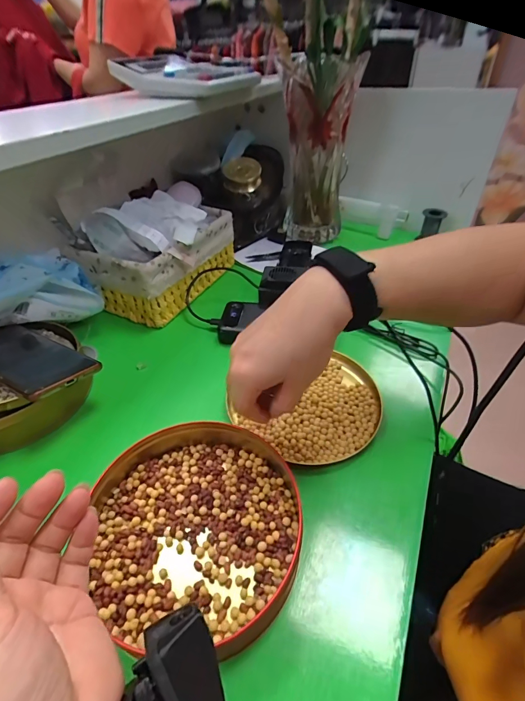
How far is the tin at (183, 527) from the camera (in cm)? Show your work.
Edges: (219, 421), (221, 661)
Real size ≈ 19.6 cm
Size in the image = √((221 − 219)² + (661 − 421)²) = 240 px
Focal length ≈ 350 px
Distance from the camera = focal length × real size ÷ size in the image = 350 × 19.6 ÷ 240 = 28.6 cm
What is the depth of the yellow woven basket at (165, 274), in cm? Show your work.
Edges: (67, 256), (229, 212)
Real size ≈ 26.7 cm
Size in the image = √((229 − 67)² + (256 − 212)²) = 168 px
Distance from the camera = focal length × real size ÷ size in the image = 350 × 26.7 ÷ 168 = 55.6 cm
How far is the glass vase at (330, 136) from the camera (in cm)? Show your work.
Edges: (304, 58), (309, 242)
Real size ≈ 32.6 cm
Size in the image = √((309 − 304)² + (242 − 58)²) = 184 px
Distance from the camera = focal length × real size ÷ size in the image = 350 × 32.6 ÷ 184 = 62.0 cm
